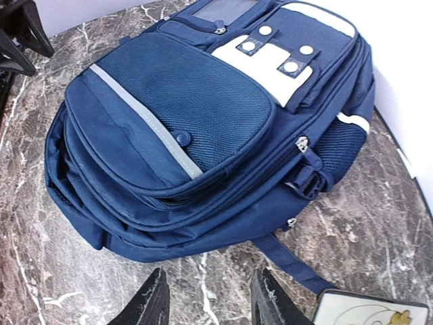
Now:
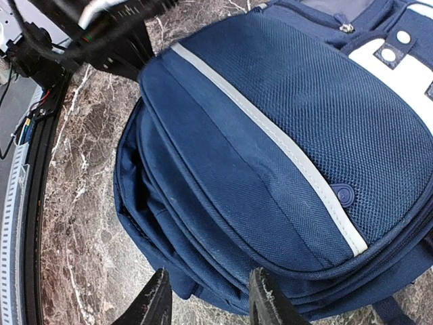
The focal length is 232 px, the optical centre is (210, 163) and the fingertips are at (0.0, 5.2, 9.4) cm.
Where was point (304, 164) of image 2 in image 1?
[154, 122]
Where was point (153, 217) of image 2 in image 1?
[70, 183]
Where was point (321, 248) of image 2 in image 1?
[164, 173]
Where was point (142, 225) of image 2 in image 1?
[62, 189]
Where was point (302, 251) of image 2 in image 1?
[150, 175]
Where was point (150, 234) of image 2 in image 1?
[67, 194]
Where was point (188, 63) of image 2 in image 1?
[97, 75]
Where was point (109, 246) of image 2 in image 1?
[44, 224]
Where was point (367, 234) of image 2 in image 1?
[201, 164]
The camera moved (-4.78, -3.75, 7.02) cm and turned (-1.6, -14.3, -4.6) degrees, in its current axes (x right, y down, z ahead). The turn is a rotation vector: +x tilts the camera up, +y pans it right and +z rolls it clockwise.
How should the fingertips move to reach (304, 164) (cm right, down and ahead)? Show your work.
Match in image 1: (154, 122)
Lens distortion: too large to triangulate
Estimated depth ~ 12.2 cm
Right of the camera ~ 5.3 cm
Down from the camera ~ 0.1 cm
From the fingertips = (right, down, depth) - fingertips = (5.3, 0.1, 12.2) - (0.0, 5.2, 9.4) = (5.3, -5.1, 2.8) cm
Would the fingertips close on that exact spot? no
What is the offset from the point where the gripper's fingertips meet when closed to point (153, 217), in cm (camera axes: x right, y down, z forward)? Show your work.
Match in image 1: (70, 183)
Lens distortion: large, but it has little effect on this depth
Corrected for the turn = (70, 183) rotated by (1.6, 14.3, 4.6) degrees = (139, 167)
Disparity in y = 167 - 217 = -50 px
Pixels from centre = 167 - 163 = 4 px
Depth = (focal length * move down - pixels from centre * move ahead) / disparity = (232 * (-3.75) - 4 * 7.02) / (-50) = (-870 - 28.08) / (-50) = -898.08 / (-50) = 18.0 cm
Right of the camera ~ -4.6 cm
Down from the camera ~ 4.3 cm
From the fingertips = (right, down, depth) - fingertips = (-4.6, 4.3, 18.0) - (0.0, 5.2, 9.4) = (-4.6, -0.9, 8.6) cm
Would the fingertips close on that exact spot? no
